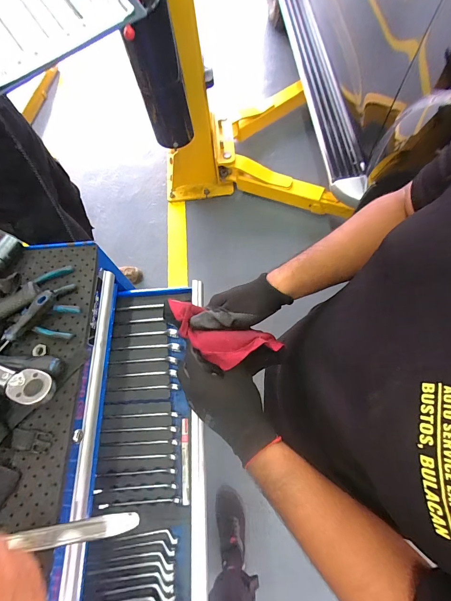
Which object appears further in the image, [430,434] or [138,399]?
[138,399]

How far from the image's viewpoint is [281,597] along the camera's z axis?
4.296 ft

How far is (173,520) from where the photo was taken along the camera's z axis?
21.75 inches

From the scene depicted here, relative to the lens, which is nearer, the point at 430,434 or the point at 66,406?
the point at 430,434

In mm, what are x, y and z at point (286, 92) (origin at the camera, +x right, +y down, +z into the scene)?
(385, -1304, 1809)

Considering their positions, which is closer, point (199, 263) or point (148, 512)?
point (148, 512)

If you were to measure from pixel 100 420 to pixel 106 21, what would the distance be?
813mm

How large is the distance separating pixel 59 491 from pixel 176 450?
0.661 feet

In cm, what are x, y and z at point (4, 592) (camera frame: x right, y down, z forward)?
(-21.1, 27.8, 31.0)

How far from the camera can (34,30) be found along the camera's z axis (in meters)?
0.587

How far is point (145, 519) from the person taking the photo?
557 millimetres

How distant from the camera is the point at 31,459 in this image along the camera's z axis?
458 mm

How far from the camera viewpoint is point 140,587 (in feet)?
1.714

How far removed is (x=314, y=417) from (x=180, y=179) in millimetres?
1667

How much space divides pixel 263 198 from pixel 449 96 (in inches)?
44.52

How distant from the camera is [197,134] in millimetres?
1494

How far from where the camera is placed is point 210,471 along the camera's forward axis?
4.106 feet

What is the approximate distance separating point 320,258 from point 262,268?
1418 millimetres

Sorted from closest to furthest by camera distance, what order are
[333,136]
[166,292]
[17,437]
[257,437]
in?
[257,437]
[17,437]
[166,292]
[333,136]

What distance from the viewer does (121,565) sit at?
21.07 inches

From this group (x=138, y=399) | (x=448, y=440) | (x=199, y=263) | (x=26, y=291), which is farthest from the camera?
(x=199, y=263)

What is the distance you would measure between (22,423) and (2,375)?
0.280ft

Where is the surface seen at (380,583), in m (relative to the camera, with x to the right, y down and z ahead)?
(0.138, 0.249, 0.277)
